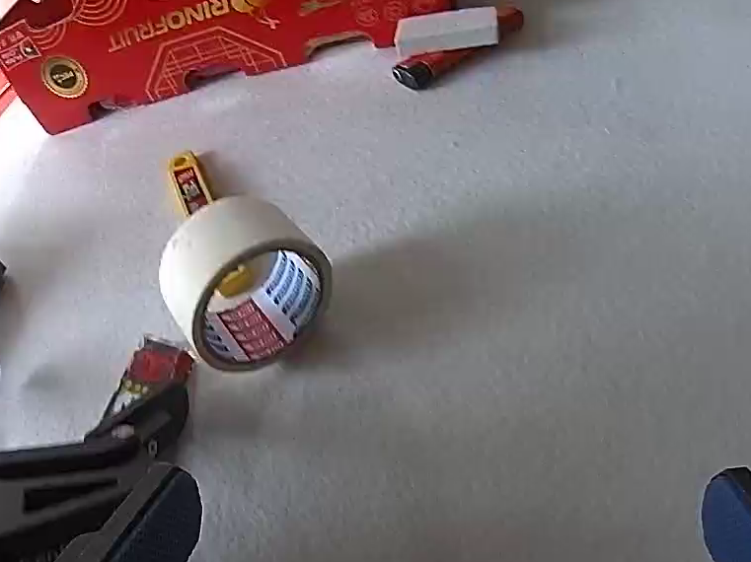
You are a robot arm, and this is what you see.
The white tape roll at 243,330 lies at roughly 20.7 centimetres from the camera.
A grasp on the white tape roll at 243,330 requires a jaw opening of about 4.6 centimetres.
